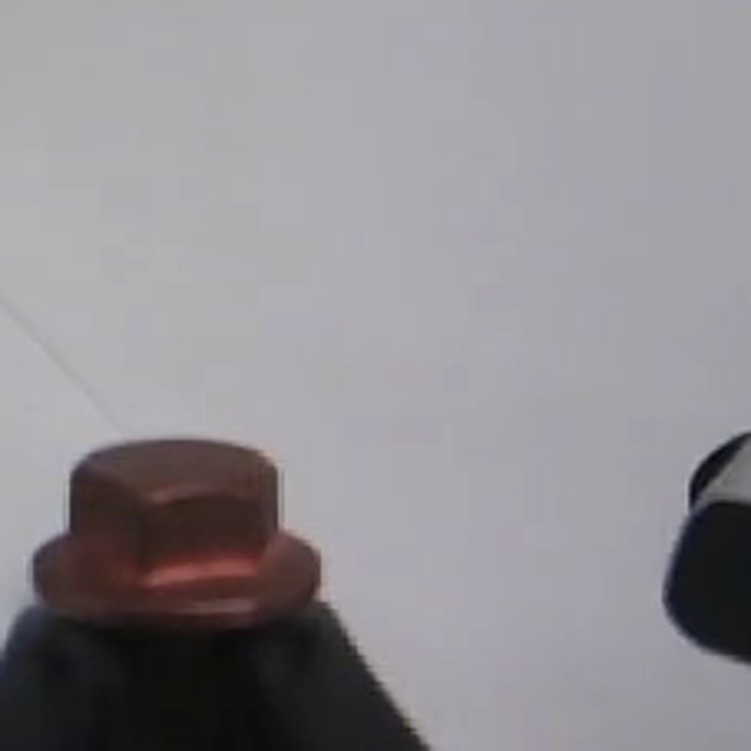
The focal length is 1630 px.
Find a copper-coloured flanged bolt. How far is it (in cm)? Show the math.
Location: (170, 544)
Edges: (64, 534), (289, 534)
Size in the image = 289 - 64 = 225 px
True size ~ 1.6 cm
Distance = focal length * true size / size in the image = 1630 * 1.6 / 225 = 11.6 cm
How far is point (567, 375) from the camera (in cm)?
61.9
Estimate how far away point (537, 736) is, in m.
0.64
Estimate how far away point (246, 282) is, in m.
0.67
